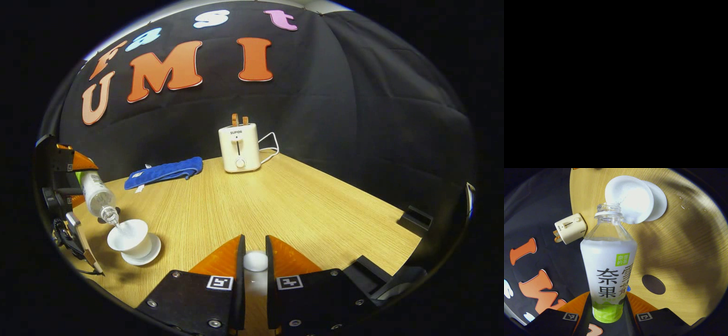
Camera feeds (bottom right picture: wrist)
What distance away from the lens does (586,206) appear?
0.847 feet

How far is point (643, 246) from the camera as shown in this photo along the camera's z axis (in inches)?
6.58

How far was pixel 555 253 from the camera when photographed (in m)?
0.491

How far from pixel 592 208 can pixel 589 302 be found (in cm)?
27.8

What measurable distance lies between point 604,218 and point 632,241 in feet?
0.131

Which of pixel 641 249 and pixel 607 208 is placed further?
pixel 641 249

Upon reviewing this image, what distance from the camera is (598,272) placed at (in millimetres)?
75

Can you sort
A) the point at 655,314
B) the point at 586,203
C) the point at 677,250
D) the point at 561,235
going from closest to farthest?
the point at 655,314 < the point at 677,250 < the point at 586,203 < the point at 561,235

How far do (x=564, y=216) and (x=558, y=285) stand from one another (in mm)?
542

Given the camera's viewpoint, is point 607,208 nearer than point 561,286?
Yes

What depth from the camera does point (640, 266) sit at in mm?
206

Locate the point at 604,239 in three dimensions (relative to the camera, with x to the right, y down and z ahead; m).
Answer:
(-0.009, -0.012, 0.072)

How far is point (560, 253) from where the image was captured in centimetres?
50.5

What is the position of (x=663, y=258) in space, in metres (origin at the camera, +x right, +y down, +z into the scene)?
(0.087, 0.011, 0.135)

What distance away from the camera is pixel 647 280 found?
0.207 metres

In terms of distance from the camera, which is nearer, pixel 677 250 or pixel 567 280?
pixel 677 250

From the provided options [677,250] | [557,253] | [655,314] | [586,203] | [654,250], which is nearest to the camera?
[655,314]

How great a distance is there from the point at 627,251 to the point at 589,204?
0.849 feet

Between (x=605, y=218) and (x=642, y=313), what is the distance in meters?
0.122

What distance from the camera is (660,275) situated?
16.0 cm

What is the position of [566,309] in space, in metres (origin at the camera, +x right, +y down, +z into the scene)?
(-0.057, 0.079, 0.065)

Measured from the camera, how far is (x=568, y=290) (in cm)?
41.4

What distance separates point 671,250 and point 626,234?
86mm
